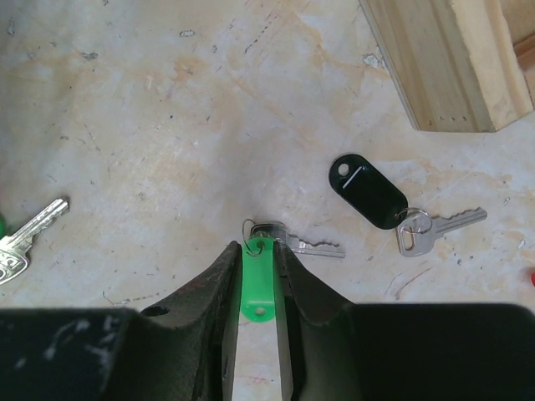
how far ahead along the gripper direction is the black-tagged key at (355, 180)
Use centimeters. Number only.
3.5
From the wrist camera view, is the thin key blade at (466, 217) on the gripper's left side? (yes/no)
no
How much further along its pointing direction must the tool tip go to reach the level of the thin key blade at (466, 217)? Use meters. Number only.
0.029
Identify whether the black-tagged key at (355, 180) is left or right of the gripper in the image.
right
